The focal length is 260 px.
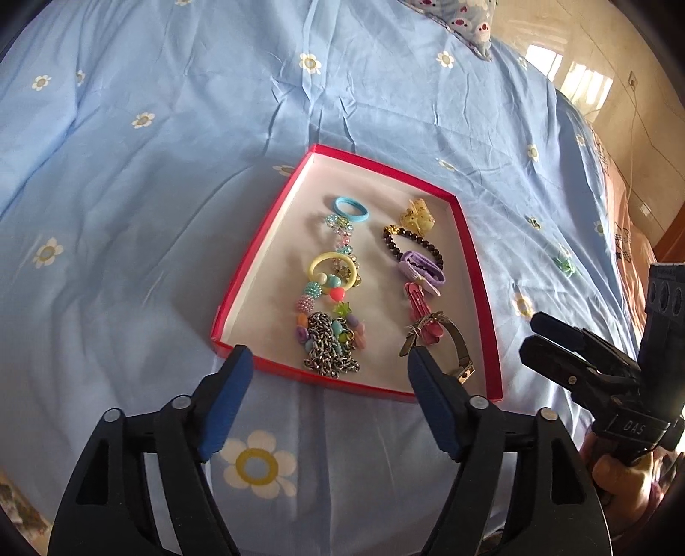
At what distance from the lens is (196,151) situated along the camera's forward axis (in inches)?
12.20

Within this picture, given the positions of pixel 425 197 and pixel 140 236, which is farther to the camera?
pixel 425 197

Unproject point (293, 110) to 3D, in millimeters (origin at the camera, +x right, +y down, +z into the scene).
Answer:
(-66, -309, 401)

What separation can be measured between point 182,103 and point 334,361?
50.3cm

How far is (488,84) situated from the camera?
0.423 meters

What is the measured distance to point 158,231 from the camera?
0.206m

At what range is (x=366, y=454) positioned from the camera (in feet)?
0.462

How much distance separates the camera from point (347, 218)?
0.275 m

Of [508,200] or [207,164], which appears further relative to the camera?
[508,200]

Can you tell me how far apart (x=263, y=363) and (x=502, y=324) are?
240 millimetres

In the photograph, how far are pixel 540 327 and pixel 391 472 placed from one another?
16.5cm

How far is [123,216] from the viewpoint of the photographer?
21.6cm

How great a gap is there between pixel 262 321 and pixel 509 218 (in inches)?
17.22

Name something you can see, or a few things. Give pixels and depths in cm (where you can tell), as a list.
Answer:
- colourful chunky bead bracelet (319, 294)
- yellow plastic ring (333, 269)
- dark round-bead bracelet (410, 241)
- purple fabric hair tie (422, 267)
- light blue hair tie (351, 208)
- shallow red cardboard tray (481, 299): 22.6 cm

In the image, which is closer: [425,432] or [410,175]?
[425,432]

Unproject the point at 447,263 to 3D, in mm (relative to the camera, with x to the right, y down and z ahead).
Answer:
(129, -20, 272)

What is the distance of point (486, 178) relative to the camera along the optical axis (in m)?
0.451

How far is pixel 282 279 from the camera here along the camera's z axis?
0.681 feet
